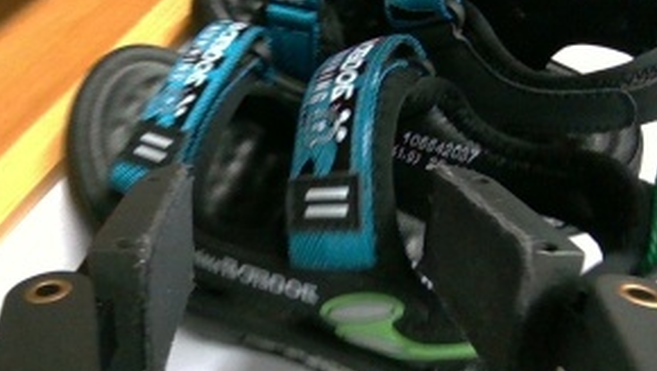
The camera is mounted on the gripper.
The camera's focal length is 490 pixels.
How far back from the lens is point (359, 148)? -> 11.5 cm
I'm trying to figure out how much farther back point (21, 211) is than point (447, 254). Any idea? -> 7.3 cm
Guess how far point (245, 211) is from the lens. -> 14.3 cm
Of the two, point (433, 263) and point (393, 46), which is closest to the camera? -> Point (433, 263)
